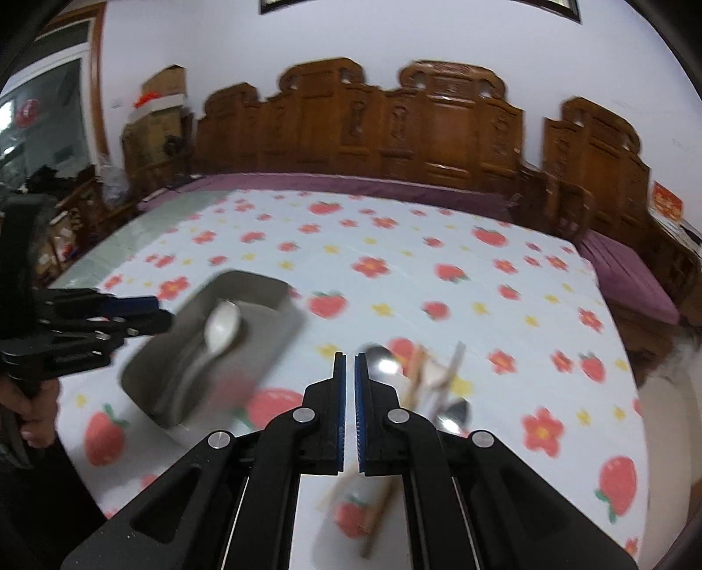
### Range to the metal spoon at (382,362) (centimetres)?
26.1 centimetres

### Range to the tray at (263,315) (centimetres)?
34.0 centimetres

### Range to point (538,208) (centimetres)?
62.7 centimetres

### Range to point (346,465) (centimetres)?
19.9 centimetres

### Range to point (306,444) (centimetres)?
7.2 centimetres

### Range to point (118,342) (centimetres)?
13.1 centimetres

